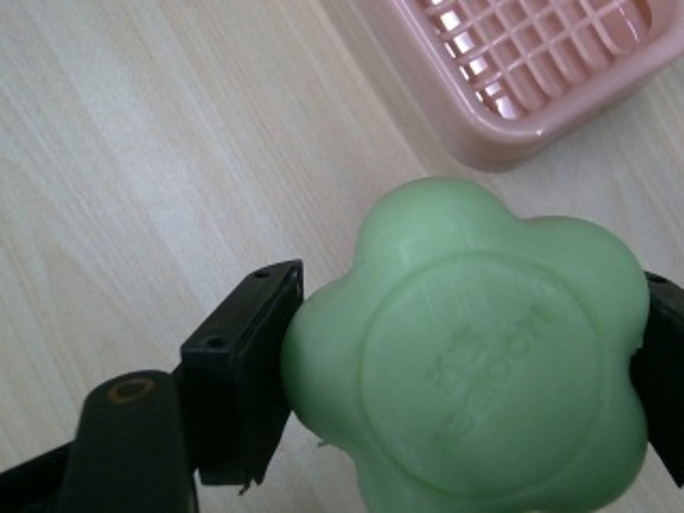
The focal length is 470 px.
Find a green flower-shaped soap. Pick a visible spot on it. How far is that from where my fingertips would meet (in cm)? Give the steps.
Where the fingertips would meet: at (442, 283), depth ≈ 11.2 cm
Green flower-shaped soap: at (458, 351), depth ≈ 6.9 cm
Forward = object depth - fingertip depth = 6.9 - 11.2 = -4.3 cm
Right of the fingertips ≈ -0.1 cm
Down from the fingertips ≈ 0.8 cm
Straight-line distance = sqrt(forward^2 + right^2 + down^2) = sqrt((-4.3)^2 + (-0.1)^2 + 0.8^2) = 4.4 cm
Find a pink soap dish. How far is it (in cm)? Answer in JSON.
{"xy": [514, 67], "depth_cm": 15.3}
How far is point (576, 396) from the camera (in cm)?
7.0
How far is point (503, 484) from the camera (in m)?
0.070
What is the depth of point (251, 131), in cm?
16.8
